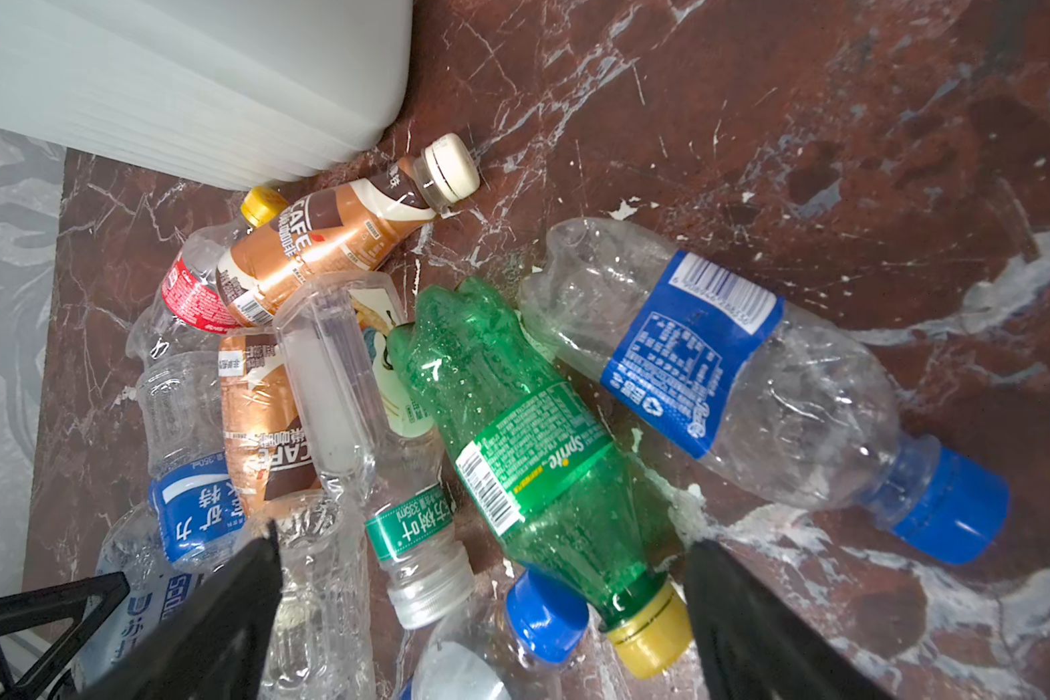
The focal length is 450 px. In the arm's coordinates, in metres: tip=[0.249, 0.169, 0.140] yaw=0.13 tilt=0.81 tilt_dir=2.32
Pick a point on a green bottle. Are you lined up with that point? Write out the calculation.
Green bottle: pixel (518, 425)
Where the gripper would land if lowered straight down: (589, 484)
Gap right in the image ≈ -0.024 m
Gap up in the image ≈ 0.019 m
Image right, in the arm's axes = (cos(yaw), sin(yaw)) = (cos(0.13), sin(0.13)) = (0.992, 0.130)
Image up, in the arm's axes = (-sin(yaw), cos(yaw)) = (-0.130, 0.992)
Move = gap right * image right + gap up * image up = -0.024 * (0.992, 0.130) + 0.019 * (-0.130, 0.992) = (-0.026, 0.016) m
Goal = tip + move = (0.249, 0.169) + (-0.026, 0.016) = (0.223, 0.185) m
Length of the move = sqrt((-0.026)^2 + 0.016^2) = 0.031 m
Lined up (within 0.02 m)? 0.031 >= 0.02, so no
